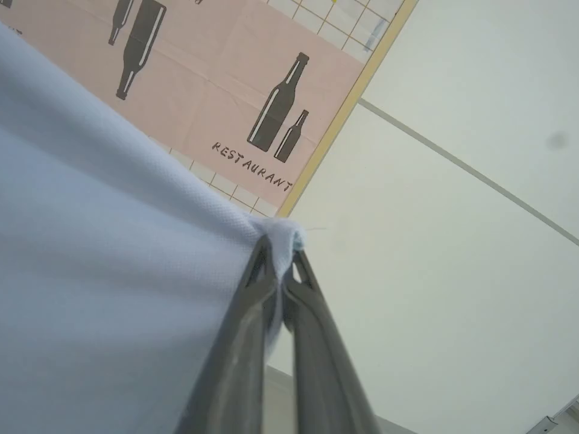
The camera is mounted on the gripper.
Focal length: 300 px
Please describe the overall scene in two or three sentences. A dark gripper at the bottom of the view is pinching a piece of light blue fabric. Behind it, the tilted view shows a pink sheet printed with dark bottles and the word "RESTAURANT", lying against a white and yellow grid pattern with a tan edge. Plain white panels fill the right side.
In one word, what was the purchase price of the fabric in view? Unknown
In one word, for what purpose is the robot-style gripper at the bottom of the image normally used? Grasping
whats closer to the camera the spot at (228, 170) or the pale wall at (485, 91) The spot at (228, 170), it seems.
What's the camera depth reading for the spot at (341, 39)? Maybe 0.568 m.
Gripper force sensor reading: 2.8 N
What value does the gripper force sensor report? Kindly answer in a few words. 2.8 N
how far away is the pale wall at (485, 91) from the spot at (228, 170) It comes to 0.607 m.
